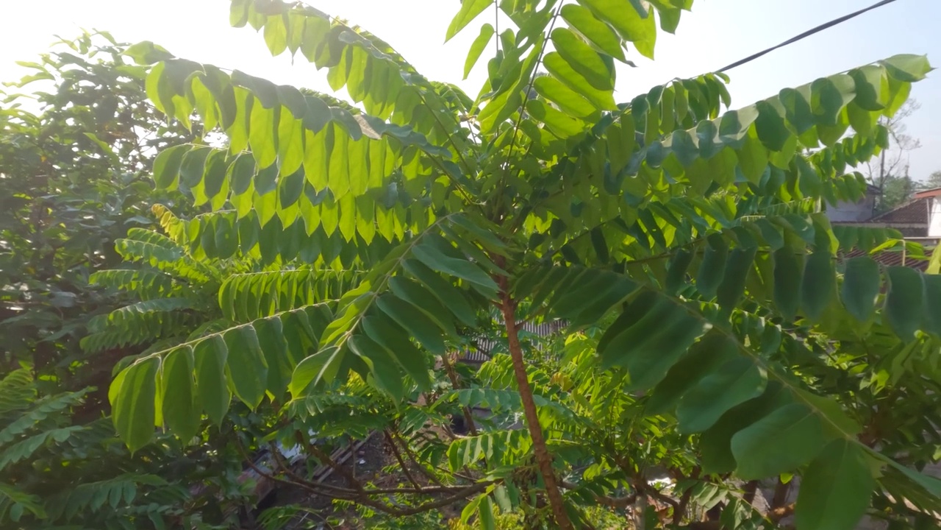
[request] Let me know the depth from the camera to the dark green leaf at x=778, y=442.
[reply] Approximately 49.7 centimetres
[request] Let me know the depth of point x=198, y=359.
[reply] Approximately 67.5 centimetres
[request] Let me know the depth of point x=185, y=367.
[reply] Approximately 66.9 centimetres
